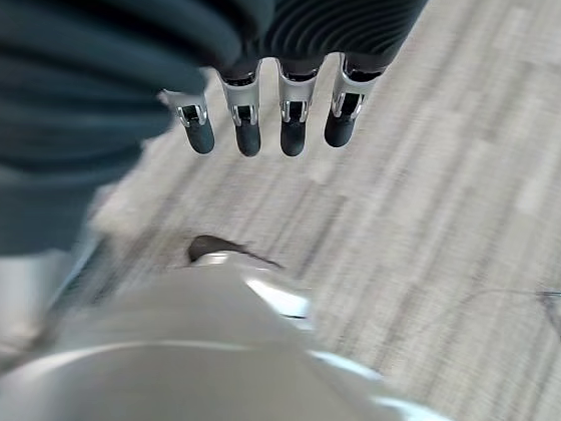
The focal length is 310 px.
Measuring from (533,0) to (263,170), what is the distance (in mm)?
709

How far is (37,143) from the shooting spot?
0.271 feet

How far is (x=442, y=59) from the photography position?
0.68 metres

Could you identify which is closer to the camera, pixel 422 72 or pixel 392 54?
pixel 392 54

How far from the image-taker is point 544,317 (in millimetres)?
558

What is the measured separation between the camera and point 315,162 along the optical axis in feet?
2.03

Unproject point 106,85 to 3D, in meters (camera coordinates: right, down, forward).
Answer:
(-0.043, -0.031, 0.077)

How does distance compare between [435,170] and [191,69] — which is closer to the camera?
[191,69]

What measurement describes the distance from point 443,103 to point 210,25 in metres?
0.71

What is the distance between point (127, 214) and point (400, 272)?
497 millimetres

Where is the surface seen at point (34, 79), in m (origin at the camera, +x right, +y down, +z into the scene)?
(-0.055, -0.029, 0.069)

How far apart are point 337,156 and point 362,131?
0.07 meters

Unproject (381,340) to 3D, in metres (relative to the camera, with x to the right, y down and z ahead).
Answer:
(0.174, 0.225, 0.550)

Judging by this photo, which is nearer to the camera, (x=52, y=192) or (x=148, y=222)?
(x=52, y=192)

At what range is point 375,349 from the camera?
1.789 feet

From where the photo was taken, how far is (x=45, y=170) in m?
0.09

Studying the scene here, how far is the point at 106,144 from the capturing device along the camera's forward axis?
93mm

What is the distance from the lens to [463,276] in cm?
58.3

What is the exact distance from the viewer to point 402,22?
0.07 m

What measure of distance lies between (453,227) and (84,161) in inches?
25.22

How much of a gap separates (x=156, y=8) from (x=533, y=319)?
2.340 ft
